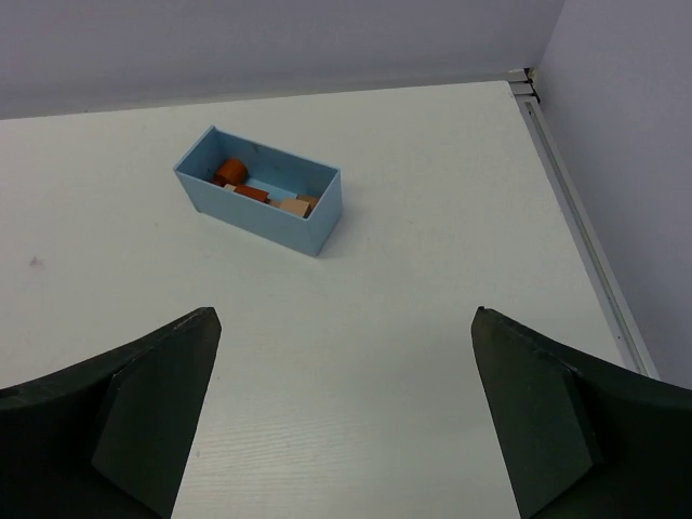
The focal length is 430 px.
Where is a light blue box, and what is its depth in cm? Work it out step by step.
Pixel: (282, 173)
Edge pixels: (184, 157), (339, 218)
Size in the image = √((339 - 184)² + (218 - 157)²) = 167 px
Physical size ≈ 18.4 cm
Distance from the camera = focal length · physical size / size in the image = 430 · 18.4 / 167 = 47.4 cm
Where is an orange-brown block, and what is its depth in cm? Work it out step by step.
Pixel: (234, 172)
Edge pixels: (221, 166), (245, 178)
Size in the image = √((245 - 221)² + (178 - 166)²) = 27 px
Physical size ≈ 3.1 cm
Distance from the camera = focal length · physical size / size in the image = 430 · 3.1 / 27 = 49.4 cm
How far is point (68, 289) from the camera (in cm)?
46.3
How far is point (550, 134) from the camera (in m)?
0.56
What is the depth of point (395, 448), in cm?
36.6
